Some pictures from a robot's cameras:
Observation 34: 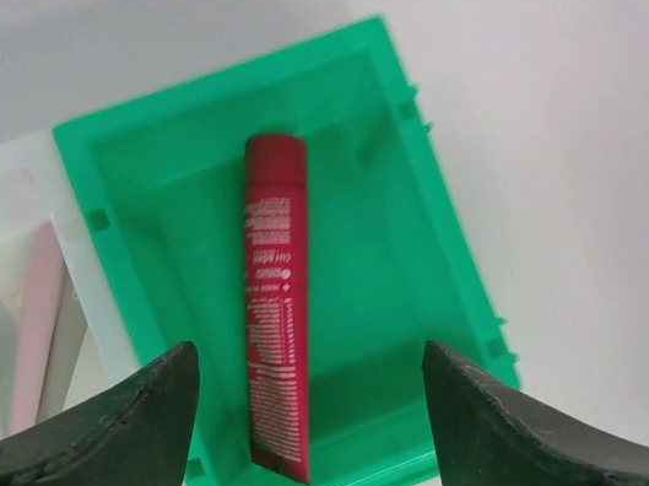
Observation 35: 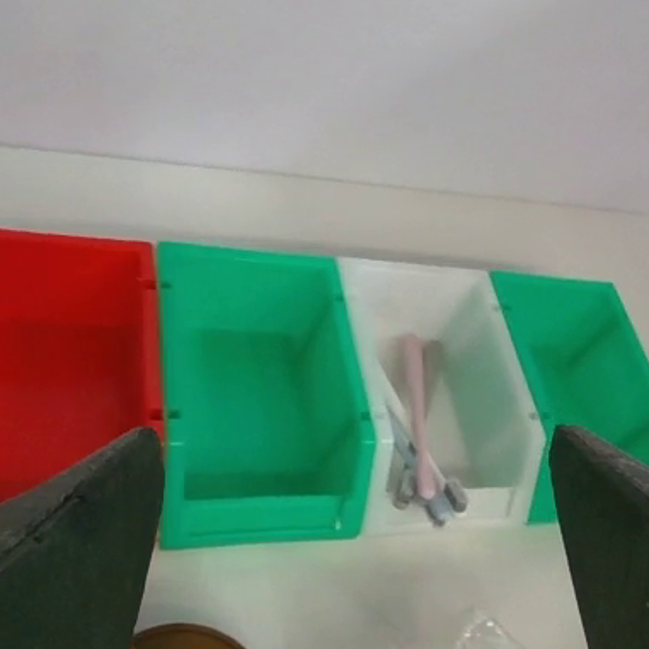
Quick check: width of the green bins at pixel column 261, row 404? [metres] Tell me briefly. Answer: 0.120 m
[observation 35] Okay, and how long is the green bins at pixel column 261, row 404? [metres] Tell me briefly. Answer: About 0.184 m, I think.
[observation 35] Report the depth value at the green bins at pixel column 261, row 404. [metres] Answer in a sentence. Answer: It's about 0.506 m away.
